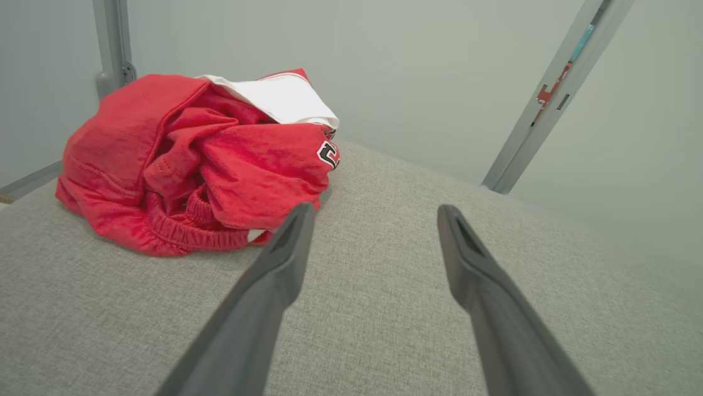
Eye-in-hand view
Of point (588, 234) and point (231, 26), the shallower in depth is point (588, 234).
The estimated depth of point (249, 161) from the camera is 9.2 in.
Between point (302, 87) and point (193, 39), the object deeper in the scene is point (193, 39).
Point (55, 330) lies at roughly 6.8 in from the camera.
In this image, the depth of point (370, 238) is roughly 11.2 in.
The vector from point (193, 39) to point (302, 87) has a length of 23.0 in.
